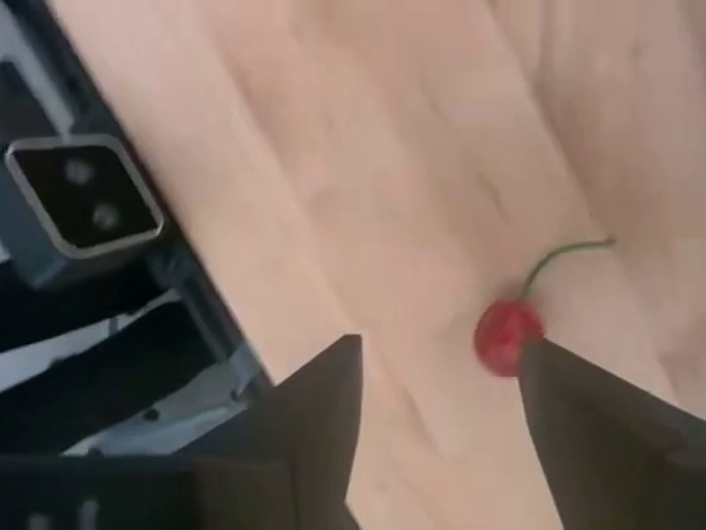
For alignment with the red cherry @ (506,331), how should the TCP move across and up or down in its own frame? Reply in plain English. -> The sideways and vertical offset from the gripper's axis to the red cherry @ (506,331) is 25 millimeters right and 21 millimeters down.
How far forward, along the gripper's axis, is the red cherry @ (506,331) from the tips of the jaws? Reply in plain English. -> To be level with the red cherry @ (506,331), the gripper must still advance 48 millimeters.
